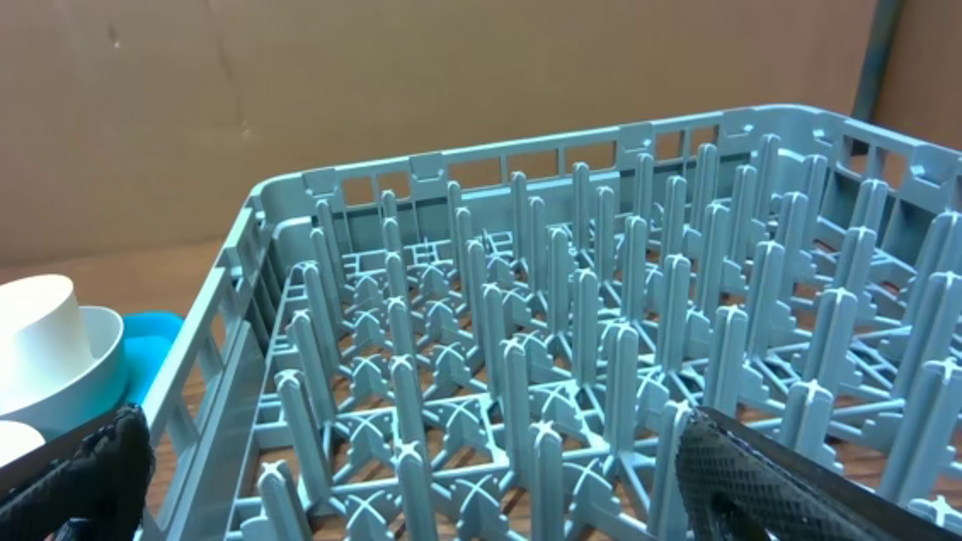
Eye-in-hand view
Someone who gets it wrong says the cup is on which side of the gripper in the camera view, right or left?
right
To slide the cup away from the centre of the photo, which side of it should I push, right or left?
right
